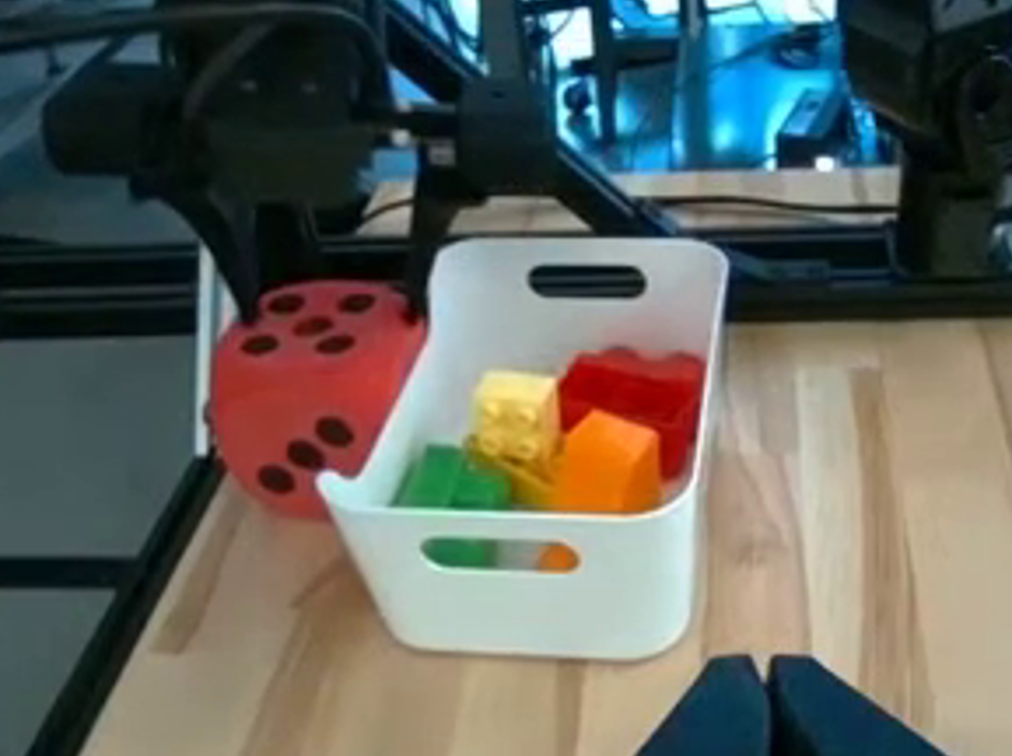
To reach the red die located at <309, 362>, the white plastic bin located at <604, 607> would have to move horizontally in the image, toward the left.
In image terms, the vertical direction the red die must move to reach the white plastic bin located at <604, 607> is down.
